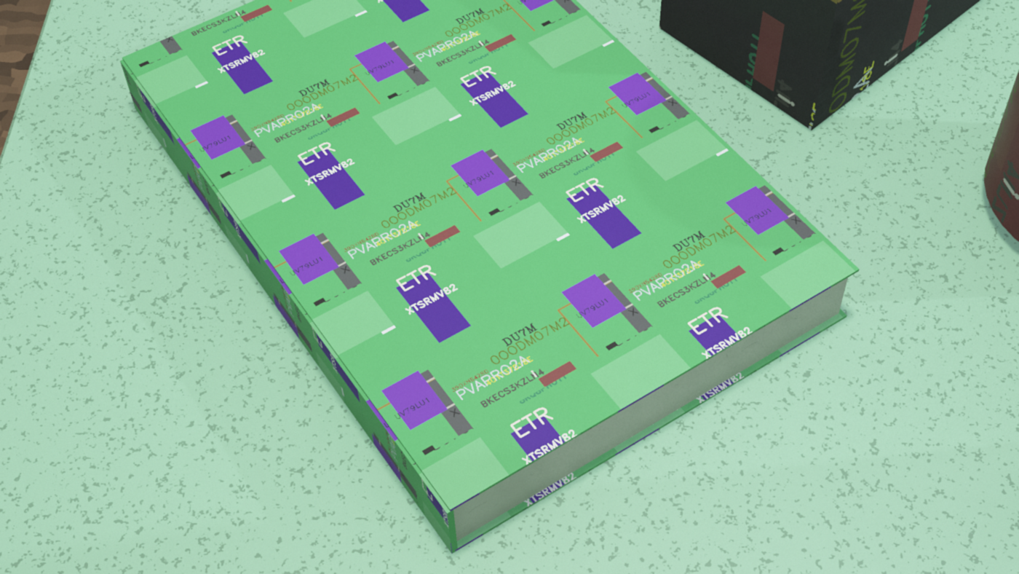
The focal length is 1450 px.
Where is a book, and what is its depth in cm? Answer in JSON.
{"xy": [485, 231], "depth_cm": 43.7}
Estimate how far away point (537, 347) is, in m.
0.411
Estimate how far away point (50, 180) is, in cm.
48.7
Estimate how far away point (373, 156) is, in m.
0.457
